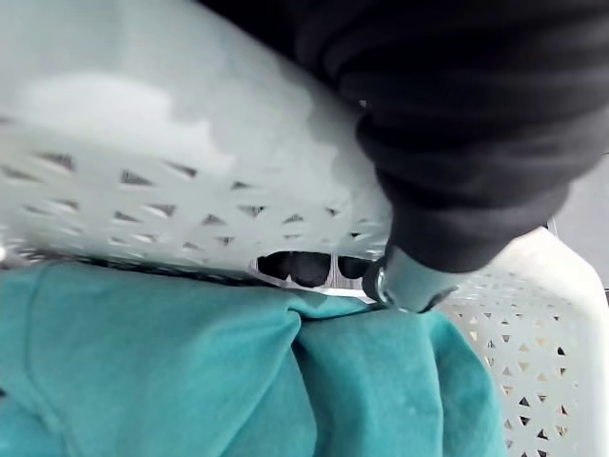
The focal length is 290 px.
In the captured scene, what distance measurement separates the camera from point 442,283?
79 millimetres

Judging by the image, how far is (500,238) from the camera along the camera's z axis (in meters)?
0.061

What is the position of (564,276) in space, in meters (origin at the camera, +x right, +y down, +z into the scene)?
(0.132, 0.020, 0.151)

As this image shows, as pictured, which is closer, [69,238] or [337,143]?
[337,143]

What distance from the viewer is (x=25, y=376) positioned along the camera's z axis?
0.321 feet

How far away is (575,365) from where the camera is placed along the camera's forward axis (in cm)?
16.9

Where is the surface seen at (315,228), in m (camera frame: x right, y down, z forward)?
(0.001, -0.003, 0.086)

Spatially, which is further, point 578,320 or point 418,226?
point 578,320

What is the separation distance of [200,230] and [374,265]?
0.058 meters

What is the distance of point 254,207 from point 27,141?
0.043 meters

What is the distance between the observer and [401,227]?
0.067 metres

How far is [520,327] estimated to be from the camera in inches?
7.28

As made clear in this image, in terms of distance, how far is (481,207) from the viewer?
0.055 metres

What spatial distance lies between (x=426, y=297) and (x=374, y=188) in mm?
40

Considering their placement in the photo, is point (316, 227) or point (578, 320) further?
point (578, 320)

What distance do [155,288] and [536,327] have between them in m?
0.215

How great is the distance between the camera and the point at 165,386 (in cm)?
9.8
